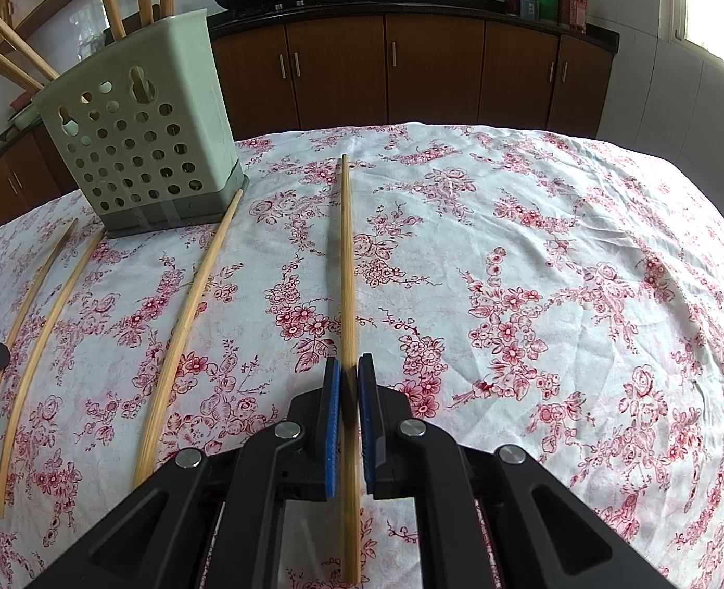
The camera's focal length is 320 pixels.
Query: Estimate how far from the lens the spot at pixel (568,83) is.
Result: 1029 millimetres
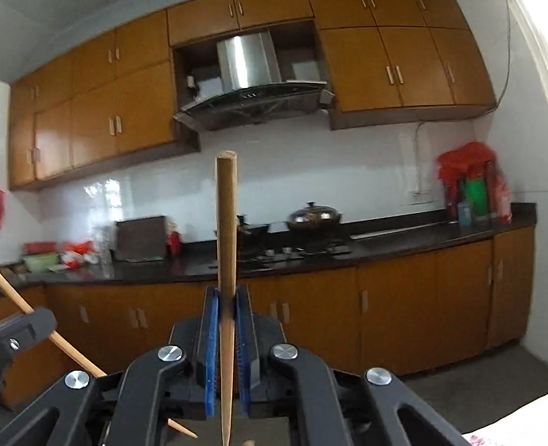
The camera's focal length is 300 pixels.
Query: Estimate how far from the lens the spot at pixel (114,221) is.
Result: 2020 millimetres
